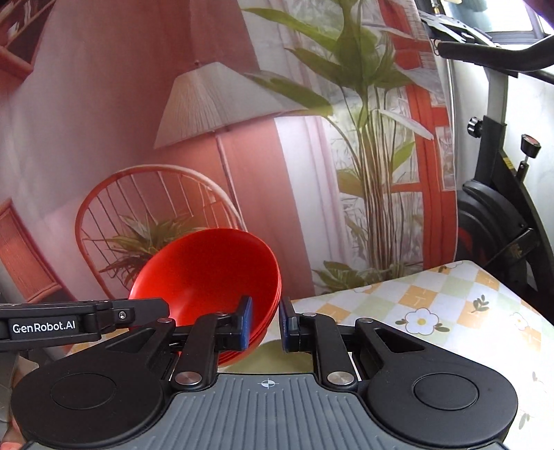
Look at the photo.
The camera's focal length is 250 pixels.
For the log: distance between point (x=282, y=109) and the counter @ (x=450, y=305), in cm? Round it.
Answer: 45 centimetres
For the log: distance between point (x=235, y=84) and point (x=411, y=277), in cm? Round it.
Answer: 48 centimetres
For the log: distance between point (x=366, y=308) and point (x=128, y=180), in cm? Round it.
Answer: 50 centimetres
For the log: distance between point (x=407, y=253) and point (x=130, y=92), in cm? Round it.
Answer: 69 centimetres
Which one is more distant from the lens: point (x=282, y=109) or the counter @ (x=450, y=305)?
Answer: point (x=282, y=109)
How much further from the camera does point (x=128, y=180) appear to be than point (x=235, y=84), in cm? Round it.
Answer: 6 centimetres
